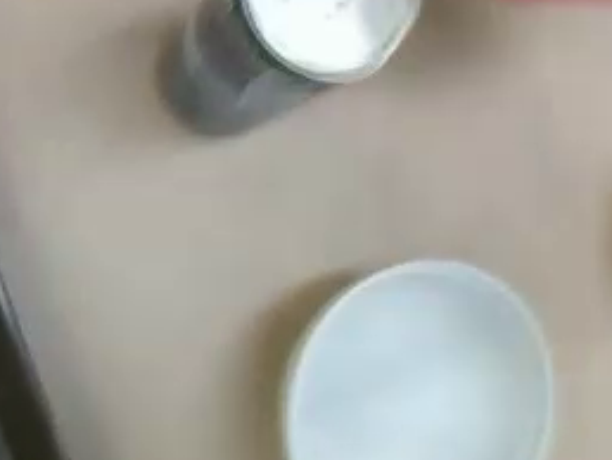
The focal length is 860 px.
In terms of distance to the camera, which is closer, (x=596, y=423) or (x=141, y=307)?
(x=141, y=307)

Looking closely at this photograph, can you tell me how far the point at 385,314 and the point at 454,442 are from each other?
2.49 inches

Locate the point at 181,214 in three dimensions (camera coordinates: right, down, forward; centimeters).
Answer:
(-4.7, -0.6, 32.4)

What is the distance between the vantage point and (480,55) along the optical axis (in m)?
0.374

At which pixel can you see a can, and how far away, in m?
[307,15], 0.220 m

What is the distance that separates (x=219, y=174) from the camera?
0.331m

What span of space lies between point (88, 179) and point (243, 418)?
0.111 m

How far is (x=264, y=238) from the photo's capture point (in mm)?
338

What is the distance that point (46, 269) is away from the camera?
0.976ft

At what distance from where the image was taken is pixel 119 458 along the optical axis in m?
0.309

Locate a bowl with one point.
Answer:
[421, 411]

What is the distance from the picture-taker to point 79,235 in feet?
1.000

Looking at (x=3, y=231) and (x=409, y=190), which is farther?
(x=409, y=190)

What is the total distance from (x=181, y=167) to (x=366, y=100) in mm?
84

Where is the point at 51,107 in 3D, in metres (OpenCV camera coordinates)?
(-0.090, -0.046, 0.300)

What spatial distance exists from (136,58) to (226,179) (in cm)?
5.8

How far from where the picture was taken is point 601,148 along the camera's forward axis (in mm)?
400

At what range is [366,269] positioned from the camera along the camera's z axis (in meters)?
0.352
